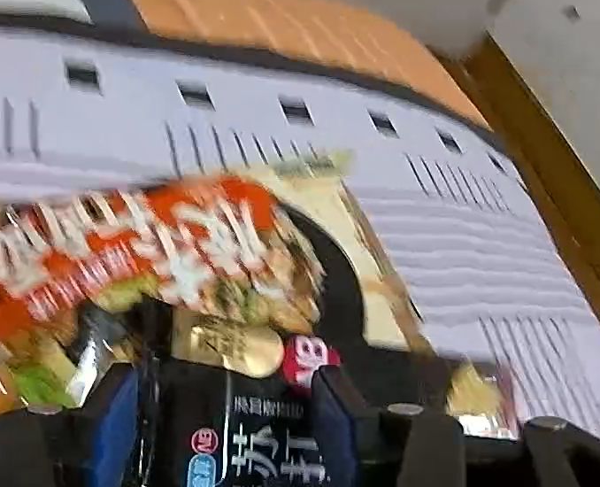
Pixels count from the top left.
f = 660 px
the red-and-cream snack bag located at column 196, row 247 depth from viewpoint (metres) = 0.19
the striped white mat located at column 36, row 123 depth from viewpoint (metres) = 0.24
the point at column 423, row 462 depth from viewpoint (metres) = 0.09
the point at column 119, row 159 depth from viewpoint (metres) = 0.25
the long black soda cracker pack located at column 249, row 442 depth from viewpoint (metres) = 0.15
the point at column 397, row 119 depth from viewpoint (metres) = 0.37
